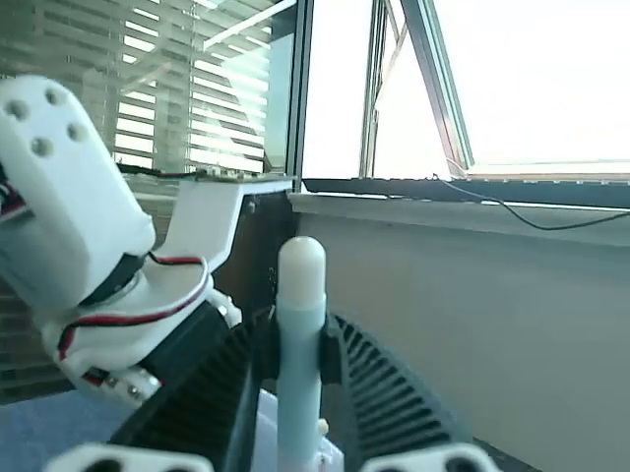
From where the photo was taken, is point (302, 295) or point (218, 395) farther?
point (302, 295)

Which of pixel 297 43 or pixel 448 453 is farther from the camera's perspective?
pixel 297 43

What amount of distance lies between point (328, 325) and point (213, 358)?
0.104 feet

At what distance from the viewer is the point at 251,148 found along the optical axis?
0.797 m

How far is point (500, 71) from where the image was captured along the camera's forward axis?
864 mm

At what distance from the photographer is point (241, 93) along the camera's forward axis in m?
0.773

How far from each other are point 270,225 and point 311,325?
0.661 metres

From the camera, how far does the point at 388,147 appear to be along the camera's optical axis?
2.883ft

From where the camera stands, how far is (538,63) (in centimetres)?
80.0

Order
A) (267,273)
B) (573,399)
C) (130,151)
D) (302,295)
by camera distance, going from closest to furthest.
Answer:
(302,295) → (573,399) → (130,151) → (267,273)

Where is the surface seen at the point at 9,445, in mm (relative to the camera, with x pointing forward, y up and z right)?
(448, -214, -323)

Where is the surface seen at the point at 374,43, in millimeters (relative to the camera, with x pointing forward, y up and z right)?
(833, 361, 91)

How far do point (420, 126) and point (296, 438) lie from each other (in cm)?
86.1

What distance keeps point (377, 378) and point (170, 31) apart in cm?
71.0

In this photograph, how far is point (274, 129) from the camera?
0.810 meters

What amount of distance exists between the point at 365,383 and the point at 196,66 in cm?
72.0

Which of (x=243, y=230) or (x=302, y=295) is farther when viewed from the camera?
(x=243, y=230)

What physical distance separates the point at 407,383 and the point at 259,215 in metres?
0.681

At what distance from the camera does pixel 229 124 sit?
0.766 meters

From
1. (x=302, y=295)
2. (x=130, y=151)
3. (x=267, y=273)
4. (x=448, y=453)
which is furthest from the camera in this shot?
(x=267, y=273)

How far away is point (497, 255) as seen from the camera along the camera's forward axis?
1.618 ft

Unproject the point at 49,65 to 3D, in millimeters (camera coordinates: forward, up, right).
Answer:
(585, 226, -364)

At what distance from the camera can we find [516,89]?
2.787 ft
